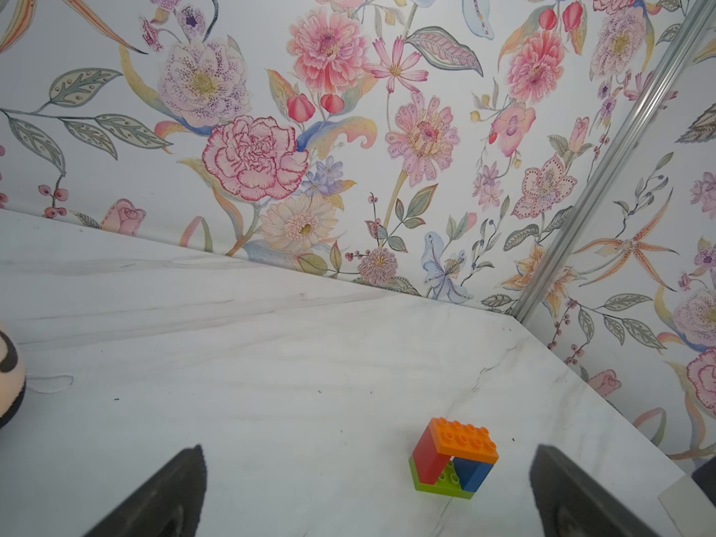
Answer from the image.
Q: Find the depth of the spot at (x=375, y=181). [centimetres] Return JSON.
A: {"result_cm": 64.2}
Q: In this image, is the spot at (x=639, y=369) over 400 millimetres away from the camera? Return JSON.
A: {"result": true}
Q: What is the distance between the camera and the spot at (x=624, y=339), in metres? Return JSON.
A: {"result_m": 0.715}
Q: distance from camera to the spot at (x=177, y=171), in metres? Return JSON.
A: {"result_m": 0.533}
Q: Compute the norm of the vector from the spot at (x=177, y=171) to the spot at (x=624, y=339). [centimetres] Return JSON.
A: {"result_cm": 91.6}
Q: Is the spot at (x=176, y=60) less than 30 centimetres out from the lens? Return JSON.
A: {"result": false}
